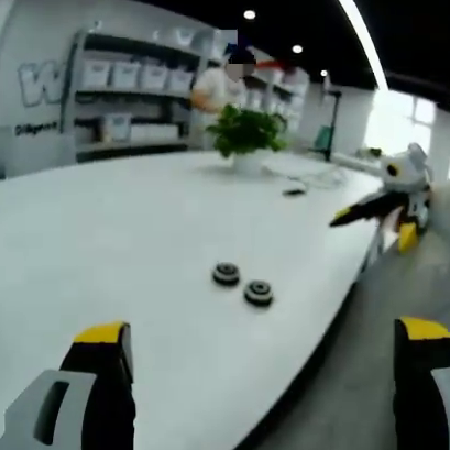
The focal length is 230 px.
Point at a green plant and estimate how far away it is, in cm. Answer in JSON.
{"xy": [240, 131], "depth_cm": 91.5}
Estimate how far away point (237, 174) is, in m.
1.017
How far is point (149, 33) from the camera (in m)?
1.693
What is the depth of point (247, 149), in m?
0.940
